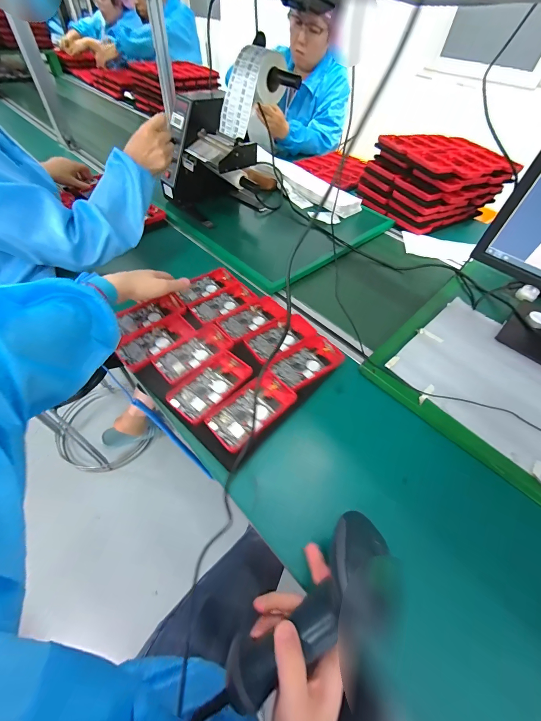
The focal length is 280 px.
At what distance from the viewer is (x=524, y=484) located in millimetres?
377

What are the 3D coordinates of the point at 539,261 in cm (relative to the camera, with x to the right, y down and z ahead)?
(44.5, -16.4, 46.6)

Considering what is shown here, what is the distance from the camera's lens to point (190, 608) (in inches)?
18.47

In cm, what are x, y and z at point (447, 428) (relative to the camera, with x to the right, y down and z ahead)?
(26.8, 10.4, 42.7)

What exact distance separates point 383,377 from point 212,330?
0.30 meters

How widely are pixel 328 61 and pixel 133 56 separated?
1.23 m

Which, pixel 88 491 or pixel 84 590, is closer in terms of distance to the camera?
pixel 84 590

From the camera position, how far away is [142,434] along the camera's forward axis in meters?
1.07

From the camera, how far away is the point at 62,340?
13.18 inches

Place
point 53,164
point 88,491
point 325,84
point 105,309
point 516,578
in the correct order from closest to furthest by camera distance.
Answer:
point 105,309
point 516,578
point 53,164
point 88,491
point 325,84

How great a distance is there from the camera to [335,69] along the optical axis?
44.16 inches

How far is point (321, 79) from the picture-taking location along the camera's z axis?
3.791ft

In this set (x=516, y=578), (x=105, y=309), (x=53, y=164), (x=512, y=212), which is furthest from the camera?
(x=53, y=164)

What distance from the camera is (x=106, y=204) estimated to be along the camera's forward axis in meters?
0.53

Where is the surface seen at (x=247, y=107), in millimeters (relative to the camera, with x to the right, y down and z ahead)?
(-54, -595, 662)

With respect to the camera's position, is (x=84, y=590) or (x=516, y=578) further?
(x=84, y=590)

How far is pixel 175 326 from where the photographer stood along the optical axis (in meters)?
0.49

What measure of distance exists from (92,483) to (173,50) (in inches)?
96.91

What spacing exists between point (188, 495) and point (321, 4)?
1.86 meters

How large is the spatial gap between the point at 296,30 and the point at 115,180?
3.809 feet

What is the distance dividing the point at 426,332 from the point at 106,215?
636 millimetres

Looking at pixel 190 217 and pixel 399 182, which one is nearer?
pixel 399 182

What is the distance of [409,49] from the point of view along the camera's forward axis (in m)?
1.91
